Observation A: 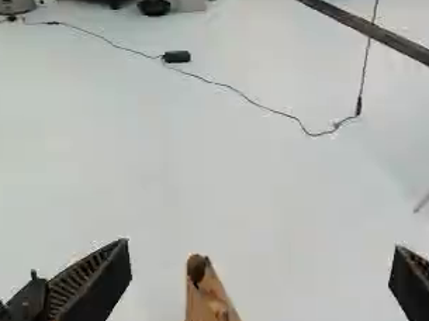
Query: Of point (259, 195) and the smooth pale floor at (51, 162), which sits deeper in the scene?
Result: Looking at point (259, 195) and the smooth pale floor at (51, 162), the one further back is the smooth pale floor at (51, 162).
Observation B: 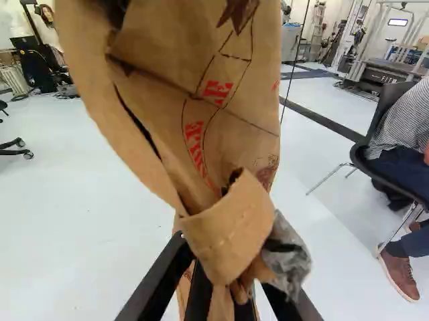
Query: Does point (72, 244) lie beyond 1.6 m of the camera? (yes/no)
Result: No.
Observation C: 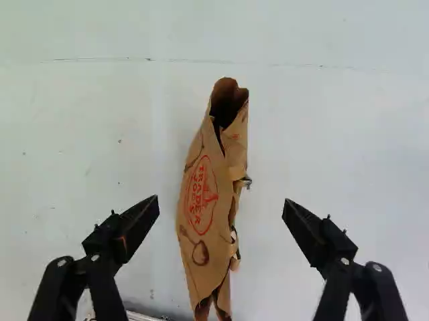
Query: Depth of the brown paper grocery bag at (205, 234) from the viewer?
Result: Measured from the camera, the brown paper grocery bag at (205, 234) is 0.33 m away.
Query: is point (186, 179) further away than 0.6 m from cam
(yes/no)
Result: No.
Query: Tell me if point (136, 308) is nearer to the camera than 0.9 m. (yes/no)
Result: Yes.
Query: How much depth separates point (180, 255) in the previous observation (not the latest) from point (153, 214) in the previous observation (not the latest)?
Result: The depth gap between point (180, 255) in the previous observation (not the latest) and the farther point (153, 214) in the previous observation (not the latest) is 1.02 m.
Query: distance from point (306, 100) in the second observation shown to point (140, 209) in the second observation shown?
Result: Going straight from point (306, 100) in the second observation shown to point (140, 209) in the second observation shown covers 3.48 m.
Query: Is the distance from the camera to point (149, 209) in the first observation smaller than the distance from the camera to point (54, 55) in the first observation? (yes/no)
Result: Yes.
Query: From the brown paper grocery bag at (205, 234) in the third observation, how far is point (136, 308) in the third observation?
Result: The brown paper grocery bag at (205, 234) in the third observation and point (136, 308) in the third observation sit about 0.51 m from each other.
